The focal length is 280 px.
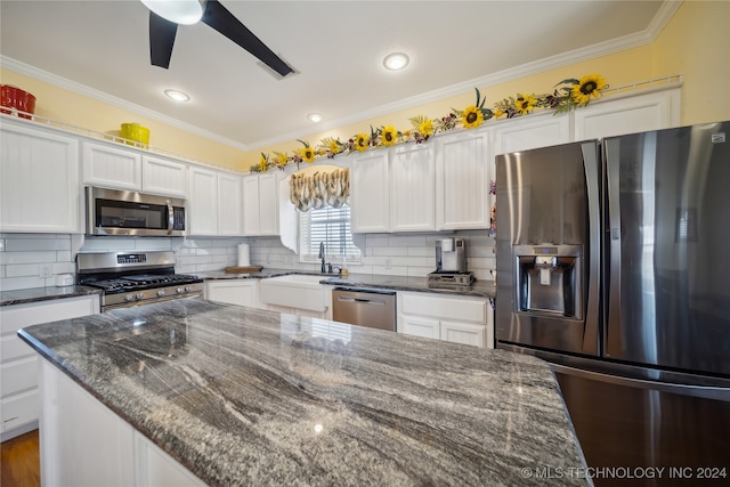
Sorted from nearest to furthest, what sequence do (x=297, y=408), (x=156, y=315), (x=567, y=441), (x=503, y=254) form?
(x=567, y=441), (x=297, y=408), (x=156, y=315), (x=503, y=254)

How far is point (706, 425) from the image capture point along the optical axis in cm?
122

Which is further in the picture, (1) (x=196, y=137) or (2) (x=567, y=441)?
(1) (x=196, y=137)

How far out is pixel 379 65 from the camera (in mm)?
2359

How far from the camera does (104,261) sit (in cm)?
268

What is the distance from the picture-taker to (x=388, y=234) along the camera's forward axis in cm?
307

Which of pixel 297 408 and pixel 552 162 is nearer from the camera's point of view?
pixel 297 408

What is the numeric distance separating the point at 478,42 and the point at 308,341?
2.42m

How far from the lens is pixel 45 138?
217 cm

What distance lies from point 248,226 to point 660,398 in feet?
12.9

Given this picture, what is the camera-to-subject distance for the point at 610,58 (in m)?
2.16

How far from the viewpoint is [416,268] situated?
114 inches

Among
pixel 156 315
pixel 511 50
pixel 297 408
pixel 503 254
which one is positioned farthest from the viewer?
pixel 511 50

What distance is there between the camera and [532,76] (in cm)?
242

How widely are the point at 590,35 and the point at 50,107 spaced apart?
4.42 metres

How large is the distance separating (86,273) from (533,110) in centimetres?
406

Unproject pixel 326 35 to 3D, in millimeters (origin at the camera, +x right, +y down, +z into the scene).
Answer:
(-275, -1494, 2018)

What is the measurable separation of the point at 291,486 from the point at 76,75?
361 cm

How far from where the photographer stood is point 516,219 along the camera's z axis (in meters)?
1.71

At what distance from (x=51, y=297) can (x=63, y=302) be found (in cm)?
9

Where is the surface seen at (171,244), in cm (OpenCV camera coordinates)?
(-224, 1, 325)

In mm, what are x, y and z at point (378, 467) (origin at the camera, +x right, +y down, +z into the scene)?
(21, 350, 439)

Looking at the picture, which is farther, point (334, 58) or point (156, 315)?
point (334, 58)
